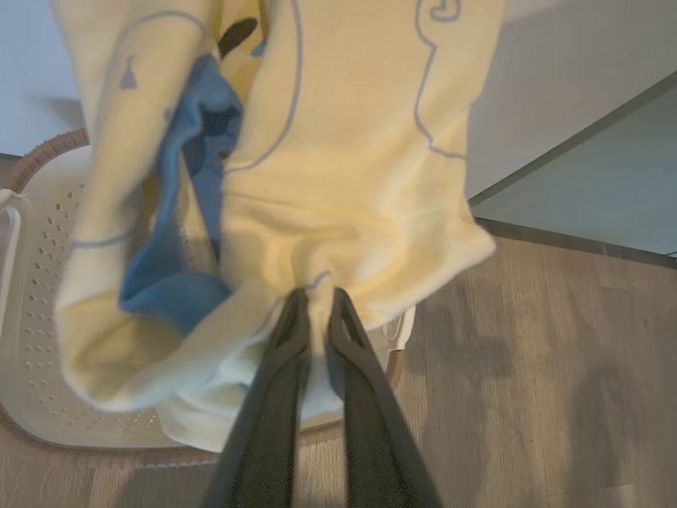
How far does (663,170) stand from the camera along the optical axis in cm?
32.3

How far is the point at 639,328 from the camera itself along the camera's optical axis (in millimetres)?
631

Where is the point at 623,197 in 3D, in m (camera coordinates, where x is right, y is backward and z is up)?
(0.310, -0.381, 0.061)

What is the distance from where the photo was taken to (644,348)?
623mm

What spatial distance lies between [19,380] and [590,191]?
53.8 centimetres

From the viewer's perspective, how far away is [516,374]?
50.9 cm

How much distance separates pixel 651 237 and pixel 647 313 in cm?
23.8

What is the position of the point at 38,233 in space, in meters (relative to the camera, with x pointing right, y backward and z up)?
(-0.237, -0.256, 0.016)

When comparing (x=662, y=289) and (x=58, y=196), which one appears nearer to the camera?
(x=58, y=196)

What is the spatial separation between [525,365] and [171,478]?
479mm

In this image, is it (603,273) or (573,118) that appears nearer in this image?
(573,118)

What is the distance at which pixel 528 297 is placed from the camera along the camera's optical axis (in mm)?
555

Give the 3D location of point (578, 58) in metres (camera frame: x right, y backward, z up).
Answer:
(0.143, -0.204, 0.117)

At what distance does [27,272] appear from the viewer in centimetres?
25.1

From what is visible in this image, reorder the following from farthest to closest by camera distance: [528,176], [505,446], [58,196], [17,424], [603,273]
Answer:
[603,273]
[505,446]
[528,176]
[58,196]
[17,424]

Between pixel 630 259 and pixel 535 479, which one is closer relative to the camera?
pixel 535 479

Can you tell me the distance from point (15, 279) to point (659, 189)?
591 mm

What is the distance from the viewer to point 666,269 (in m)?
0.714

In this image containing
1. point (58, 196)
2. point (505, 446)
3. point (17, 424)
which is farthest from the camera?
point (505, 446)

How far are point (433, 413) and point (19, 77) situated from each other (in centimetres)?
52.6

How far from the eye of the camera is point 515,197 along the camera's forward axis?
38.7cm

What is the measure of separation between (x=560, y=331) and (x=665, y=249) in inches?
8.21

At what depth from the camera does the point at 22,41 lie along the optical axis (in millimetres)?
192
